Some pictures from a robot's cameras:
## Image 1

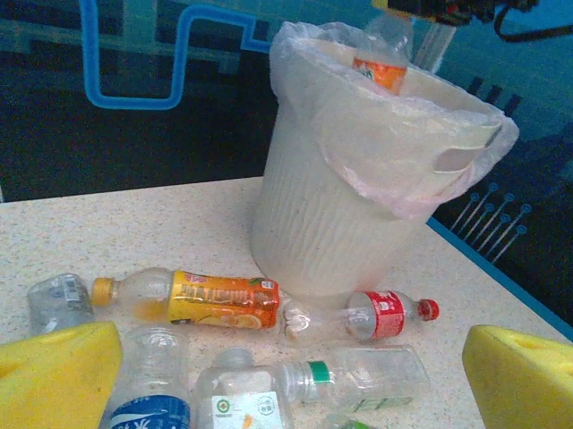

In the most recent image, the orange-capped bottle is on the left.
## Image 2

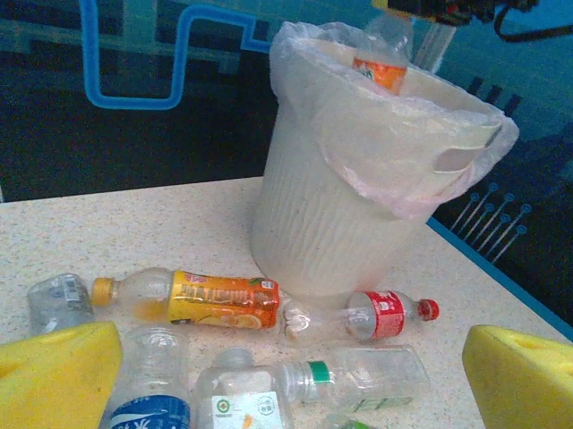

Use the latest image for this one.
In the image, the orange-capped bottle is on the left.
